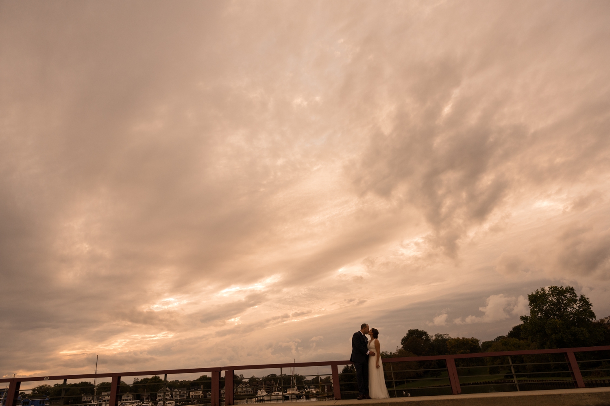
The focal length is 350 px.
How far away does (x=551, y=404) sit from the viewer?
791 cm

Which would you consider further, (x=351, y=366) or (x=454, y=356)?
(x=351, y=366)

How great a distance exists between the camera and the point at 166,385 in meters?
9.29

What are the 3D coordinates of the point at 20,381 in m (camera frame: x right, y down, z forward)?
(-7.76, 4.87, 9.53)

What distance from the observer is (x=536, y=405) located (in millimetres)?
7852

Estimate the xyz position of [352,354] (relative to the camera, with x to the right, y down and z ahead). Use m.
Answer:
(1.33, 4.21, 9.72)

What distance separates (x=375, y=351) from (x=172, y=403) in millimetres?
5720

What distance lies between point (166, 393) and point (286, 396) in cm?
319

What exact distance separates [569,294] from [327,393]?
214ft

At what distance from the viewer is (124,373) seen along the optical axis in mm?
9773

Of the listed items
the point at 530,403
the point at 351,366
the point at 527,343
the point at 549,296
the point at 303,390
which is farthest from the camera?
the point at 527,343

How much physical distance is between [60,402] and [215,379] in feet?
12.7

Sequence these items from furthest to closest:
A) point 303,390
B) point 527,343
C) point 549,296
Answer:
point 527,343 > point 549,296 > point 303,390

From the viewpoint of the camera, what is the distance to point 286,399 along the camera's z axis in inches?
385

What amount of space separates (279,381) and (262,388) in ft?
1.59

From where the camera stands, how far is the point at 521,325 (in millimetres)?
61500

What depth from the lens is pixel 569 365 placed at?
9.95 m

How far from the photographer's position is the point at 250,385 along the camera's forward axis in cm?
966

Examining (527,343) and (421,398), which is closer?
(421,398)

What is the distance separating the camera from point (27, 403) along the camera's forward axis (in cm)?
995

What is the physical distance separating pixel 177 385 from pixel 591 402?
994 centimetres

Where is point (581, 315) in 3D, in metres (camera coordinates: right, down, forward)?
(44.19, 18.02, 55.88)

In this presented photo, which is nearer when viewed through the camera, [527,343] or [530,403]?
[530,403]
